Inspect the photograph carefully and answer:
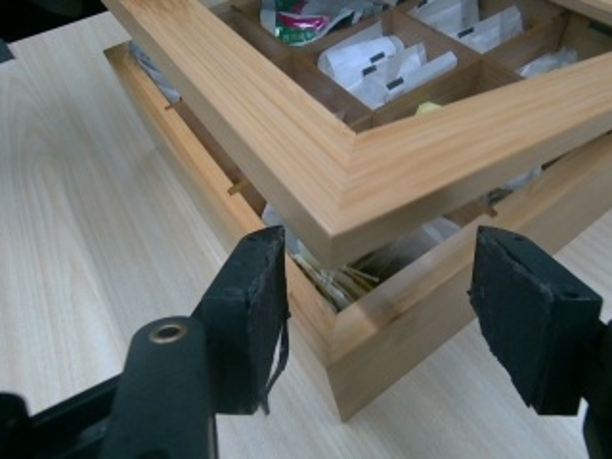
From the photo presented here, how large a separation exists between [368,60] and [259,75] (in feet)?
0.417

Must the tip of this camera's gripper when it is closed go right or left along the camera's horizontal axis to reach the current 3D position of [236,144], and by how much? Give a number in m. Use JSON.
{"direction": "left", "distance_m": 0.036}

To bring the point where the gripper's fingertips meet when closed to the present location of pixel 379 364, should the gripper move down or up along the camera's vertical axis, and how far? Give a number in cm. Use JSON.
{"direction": "down", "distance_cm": 4.2}

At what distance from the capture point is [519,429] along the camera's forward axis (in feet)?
0.546

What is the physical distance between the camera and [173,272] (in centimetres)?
23.9

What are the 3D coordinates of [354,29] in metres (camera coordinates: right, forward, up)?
(0.028, 0.232, 0.113)

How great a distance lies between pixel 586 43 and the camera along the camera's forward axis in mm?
213

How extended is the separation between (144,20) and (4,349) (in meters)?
0.178

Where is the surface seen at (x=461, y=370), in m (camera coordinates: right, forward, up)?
(0.071, 0.184, -0.064)

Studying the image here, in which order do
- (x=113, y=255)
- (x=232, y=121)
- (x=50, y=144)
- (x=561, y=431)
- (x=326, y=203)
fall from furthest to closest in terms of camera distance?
1. (x=50, y=144)
2. (x=113, y=255)
3. (x=561, y=431)
4. (x=232, y=121)
5. (x=326, y=203)

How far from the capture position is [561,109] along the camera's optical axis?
0.118m

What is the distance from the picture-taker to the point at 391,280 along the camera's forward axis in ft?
0.436

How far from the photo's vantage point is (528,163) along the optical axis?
10.3cm

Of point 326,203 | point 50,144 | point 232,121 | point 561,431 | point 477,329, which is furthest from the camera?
point 50,144

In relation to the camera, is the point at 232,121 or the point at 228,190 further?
the point at 228,190

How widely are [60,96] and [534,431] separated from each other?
0.408 m

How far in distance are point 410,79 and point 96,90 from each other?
283mm

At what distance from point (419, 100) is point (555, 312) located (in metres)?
0.147

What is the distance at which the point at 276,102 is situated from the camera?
11.0 centimetres

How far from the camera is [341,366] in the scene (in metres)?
0.126

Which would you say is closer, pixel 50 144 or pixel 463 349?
pixel 463 349

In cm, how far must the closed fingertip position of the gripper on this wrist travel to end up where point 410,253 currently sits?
5.1

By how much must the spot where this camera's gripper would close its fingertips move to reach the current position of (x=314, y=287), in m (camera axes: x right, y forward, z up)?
(-0.016, 0.026, -0.013)

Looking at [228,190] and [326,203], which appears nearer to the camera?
[326,203]

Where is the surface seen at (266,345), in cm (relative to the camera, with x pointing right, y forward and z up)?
(-0.7, 7.9, -2.2)

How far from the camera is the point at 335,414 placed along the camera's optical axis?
18.1 cm

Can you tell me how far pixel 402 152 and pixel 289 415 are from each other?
0.454 ft
